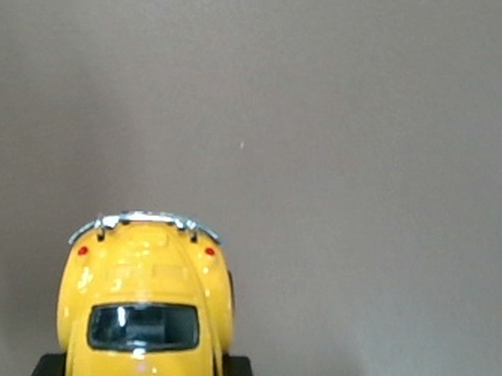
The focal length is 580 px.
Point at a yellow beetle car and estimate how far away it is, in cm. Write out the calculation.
Position in the image: (144, 310)
Edges: (66, 373), (221, 373)
Size in pixels = 221 - 66 = 155 px
True size ~ 4.0 cm
Distance from the camera = focal length * true size / size in pixels = 580 * 4.0 / 155 = 15.0 cm
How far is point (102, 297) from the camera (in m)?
0.15
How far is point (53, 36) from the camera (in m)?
0.23
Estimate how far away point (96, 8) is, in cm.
23.4
